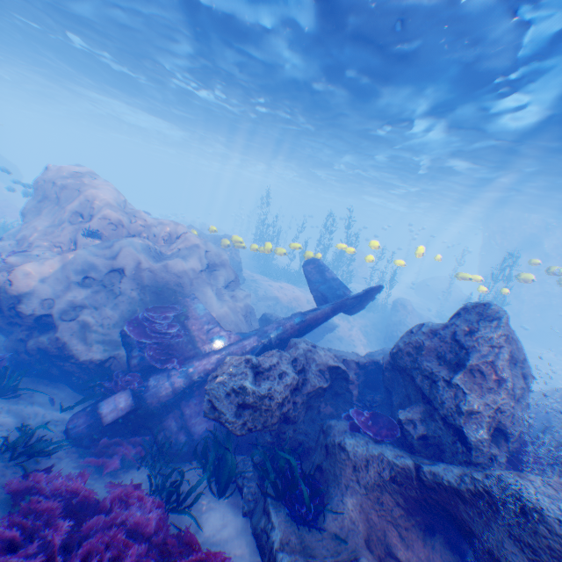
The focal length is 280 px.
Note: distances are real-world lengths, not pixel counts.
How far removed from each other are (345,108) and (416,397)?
52.9ft

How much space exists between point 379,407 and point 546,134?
50.9 feet

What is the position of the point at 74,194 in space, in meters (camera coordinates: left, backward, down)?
(9.16, -12.45, -3.83)

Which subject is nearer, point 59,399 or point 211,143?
point 59,399

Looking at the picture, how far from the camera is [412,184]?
1200 inches

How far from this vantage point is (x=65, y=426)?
24.3 feet

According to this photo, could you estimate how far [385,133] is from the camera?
730 inches

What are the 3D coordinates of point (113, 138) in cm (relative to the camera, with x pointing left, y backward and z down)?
(3507, -5891, -2991)

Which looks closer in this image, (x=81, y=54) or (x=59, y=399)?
(x=59, y=399)

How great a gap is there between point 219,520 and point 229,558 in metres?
1.45

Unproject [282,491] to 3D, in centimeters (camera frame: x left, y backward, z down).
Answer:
(-3, -552, 413)

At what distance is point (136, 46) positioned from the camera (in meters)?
15.6

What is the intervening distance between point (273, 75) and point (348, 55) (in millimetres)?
4738

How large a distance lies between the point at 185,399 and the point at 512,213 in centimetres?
3801

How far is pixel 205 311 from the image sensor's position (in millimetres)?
9141

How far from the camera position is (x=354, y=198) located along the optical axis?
52.7 m

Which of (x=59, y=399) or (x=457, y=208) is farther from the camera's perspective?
(x=457, y=208)

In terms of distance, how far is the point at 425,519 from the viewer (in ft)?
17.0

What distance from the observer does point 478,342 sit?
5.72 m

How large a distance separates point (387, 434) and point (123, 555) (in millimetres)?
4935

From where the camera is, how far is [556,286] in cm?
2948

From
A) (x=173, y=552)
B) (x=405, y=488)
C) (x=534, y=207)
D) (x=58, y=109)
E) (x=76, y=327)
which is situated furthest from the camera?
(x=58, y=109)

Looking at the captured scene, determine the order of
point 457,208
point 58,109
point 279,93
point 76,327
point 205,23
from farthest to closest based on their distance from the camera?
1. point 58,109
2. point 457,208
3. point 279,93
4. point 205,23
5. point 76,327
